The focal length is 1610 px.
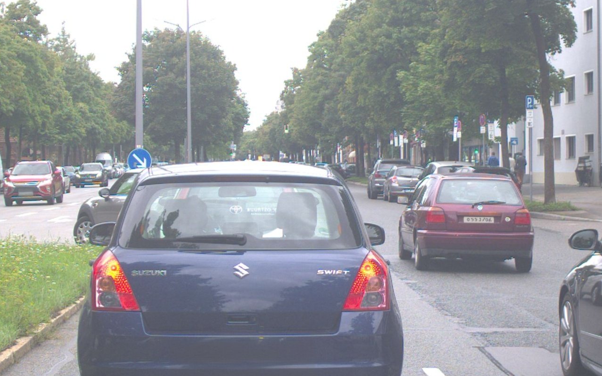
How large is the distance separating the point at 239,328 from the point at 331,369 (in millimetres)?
487

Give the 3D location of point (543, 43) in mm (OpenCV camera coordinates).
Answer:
(7190, -4261, 47868)

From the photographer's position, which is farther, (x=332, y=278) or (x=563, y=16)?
(x=563, y=16)

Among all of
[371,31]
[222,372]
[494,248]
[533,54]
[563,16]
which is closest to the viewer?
[222,372]

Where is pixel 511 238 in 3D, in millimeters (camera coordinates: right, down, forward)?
(2831, 681, 21702)

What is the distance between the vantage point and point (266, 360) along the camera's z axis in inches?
308

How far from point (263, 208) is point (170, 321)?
714 mm

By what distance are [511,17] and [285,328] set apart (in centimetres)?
3903

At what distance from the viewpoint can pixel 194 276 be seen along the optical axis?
793 cm

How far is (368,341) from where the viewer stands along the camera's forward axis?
789 centimetres

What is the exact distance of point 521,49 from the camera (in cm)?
5407

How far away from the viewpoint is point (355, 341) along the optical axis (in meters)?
7.83

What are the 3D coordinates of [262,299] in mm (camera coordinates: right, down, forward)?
(-187, 544, 7895)

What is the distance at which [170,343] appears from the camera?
7.83 meters

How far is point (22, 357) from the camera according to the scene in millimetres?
11751

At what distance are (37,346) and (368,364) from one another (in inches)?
203

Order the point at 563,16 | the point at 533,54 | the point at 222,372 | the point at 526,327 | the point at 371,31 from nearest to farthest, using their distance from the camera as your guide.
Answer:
the point at 222,372 → the point at 526,327 → the point at 563,16 → the point at 533,54 → the point at 371,31

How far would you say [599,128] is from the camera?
76.0 meters

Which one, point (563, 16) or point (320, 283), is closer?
point (320, 283)

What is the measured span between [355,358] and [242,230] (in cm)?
94

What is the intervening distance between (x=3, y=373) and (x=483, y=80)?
4258 centimetres

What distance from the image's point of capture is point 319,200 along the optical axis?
28.9ft

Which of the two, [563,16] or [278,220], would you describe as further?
[563,16]
